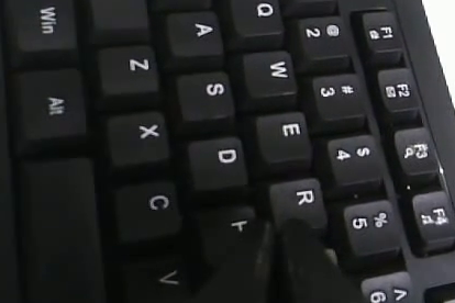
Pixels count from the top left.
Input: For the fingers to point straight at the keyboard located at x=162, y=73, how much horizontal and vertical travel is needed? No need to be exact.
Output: 3 cm left, then 4 cm up
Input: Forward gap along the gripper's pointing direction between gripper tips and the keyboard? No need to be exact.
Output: 5 cm
